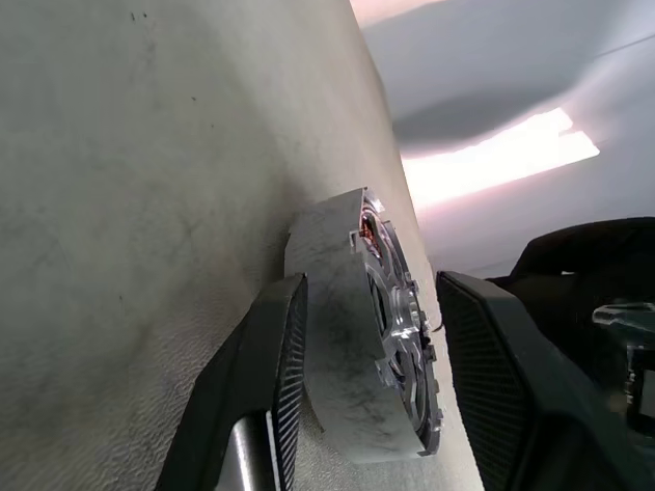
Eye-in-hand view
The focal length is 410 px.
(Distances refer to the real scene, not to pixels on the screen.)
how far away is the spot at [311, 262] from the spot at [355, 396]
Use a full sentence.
The actual distance between the spot at [355, 396] and the spot at [311, 262] is close to 4.3 cm.
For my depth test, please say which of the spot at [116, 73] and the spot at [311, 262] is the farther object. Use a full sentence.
Between the spot at [116, 73] and the spot at [311, 262], the more distant from the lens is the spot at [311, 262].
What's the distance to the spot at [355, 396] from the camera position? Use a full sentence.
The range from the camera to the spot at [355, 396] is 12.2 cm.
